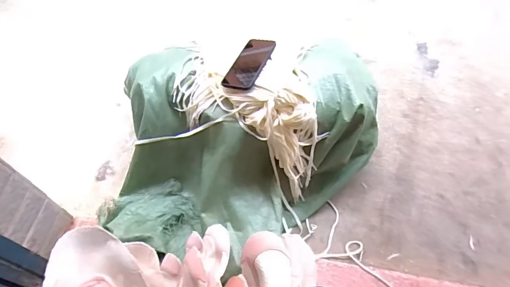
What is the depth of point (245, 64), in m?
0.852
